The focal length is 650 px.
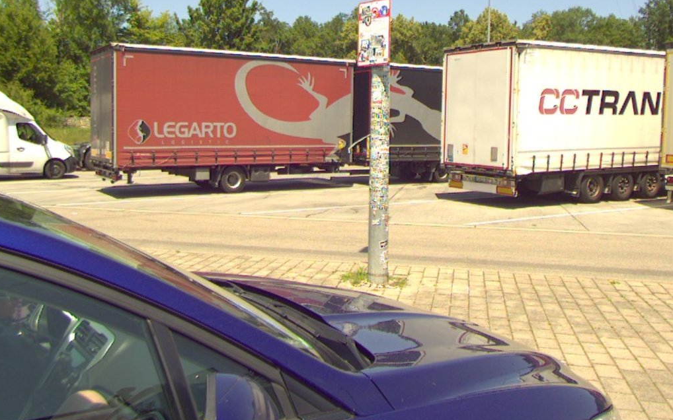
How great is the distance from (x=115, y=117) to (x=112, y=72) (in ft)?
3.79

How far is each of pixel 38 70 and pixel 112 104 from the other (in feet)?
72.1

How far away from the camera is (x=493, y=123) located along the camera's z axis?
16.4 meters

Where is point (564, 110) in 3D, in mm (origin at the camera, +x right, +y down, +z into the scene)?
(5867, -2495, 17081)

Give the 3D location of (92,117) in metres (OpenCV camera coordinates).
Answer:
(-6.99, -2.55, 18.05)

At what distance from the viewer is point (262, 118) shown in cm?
1932

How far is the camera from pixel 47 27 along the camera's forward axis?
4300 centimetres

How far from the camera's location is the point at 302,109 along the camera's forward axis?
2006cm

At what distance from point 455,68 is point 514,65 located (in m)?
1.81

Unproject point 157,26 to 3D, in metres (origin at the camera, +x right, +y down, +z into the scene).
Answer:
(-11.87, -11.66, 41.45)

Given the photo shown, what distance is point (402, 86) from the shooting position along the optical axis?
22.2 metres

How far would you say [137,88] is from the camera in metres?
17.1

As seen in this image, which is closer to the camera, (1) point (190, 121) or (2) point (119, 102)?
(2) point (119, 102)

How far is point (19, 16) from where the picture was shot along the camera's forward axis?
35434 mm

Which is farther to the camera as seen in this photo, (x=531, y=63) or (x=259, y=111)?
(x=259, y=111)

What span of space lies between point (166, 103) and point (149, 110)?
0.53 meters

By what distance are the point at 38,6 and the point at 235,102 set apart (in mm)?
31705

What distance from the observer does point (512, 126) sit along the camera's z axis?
1614 centimetres

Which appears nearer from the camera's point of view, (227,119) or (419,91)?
(227,119)

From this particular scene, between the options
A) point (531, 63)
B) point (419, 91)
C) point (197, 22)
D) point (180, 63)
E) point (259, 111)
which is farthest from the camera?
point (197, 22)

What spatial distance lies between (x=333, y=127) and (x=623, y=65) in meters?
8.45

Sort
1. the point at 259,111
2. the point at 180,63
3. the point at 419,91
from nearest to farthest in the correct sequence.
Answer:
the point at 180,63 → the point at 259,111 → the point at 419,91

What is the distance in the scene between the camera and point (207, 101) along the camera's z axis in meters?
18.2
